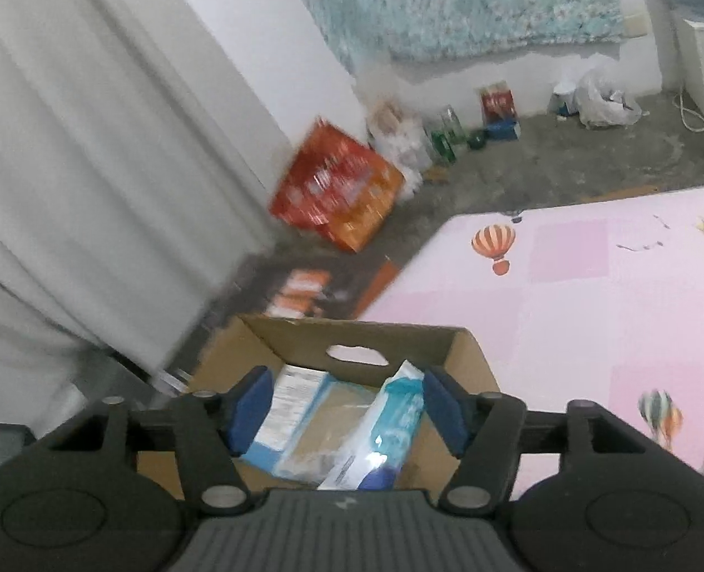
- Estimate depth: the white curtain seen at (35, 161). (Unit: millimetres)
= 985
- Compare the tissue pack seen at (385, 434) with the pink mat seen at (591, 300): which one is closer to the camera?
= tissue pack
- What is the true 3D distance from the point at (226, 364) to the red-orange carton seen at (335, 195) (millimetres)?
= 1172
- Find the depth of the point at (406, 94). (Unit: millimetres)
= 1740
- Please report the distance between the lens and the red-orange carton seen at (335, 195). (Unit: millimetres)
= 1545
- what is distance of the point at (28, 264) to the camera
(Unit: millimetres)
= 990
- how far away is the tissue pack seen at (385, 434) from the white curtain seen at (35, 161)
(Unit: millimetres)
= 1315
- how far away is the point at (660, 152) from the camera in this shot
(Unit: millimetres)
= 1039
